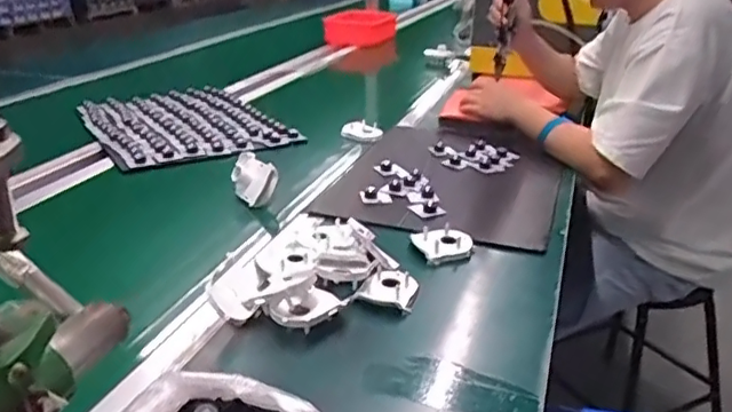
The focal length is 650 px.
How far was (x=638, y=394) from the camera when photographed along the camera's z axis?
1706 millimetres

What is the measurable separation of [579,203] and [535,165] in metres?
0.183

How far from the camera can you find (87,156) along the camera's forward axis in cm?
116.8

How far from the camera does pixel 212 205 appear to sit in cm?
104.4

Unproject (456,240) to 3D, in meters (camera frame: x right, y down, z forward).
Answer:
(0.121, 0.047, 0.864)

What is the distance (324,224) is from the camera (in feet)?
2.965

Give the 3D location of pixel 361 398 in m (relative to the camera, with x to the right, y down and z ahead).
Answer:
(-0.004, 0.187, 0.628)

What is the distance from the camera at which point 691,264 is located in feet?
3.875

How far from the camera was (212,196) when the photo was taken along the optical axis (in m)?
1.054

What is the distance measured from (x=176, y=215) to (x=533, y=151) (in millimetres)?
666

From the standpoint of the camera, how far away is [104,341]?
33.8 cm

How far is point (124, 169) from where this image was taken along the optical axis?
1109mm

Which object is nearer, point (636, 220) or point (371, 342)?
point (371, 342)

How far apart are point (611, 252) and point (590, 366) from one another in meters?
0.544

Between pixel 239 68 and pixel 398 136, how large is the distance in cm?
62.7

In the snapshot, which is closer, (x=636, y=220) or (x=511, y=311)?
(x=511, y=311)

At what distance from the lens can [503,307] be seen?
78.3cm

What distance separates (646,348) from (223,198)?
45.88 inches

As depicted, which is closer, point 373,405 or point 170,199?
point 373,405

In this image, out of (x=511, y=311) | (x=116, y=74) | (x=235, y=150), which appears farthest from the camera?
(x=116, y=74)

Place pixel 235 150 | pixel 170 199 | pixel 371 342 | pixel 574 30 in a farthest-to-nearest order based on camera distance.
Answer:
pixel 574 30 → pixel 235 150 → pixel 170 199 → pixel 371 342

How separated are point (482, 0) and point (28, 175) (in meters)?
1.111

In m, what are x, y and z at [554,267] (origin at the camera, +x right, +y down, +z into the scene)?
(0.248, 0.081, 0.852)
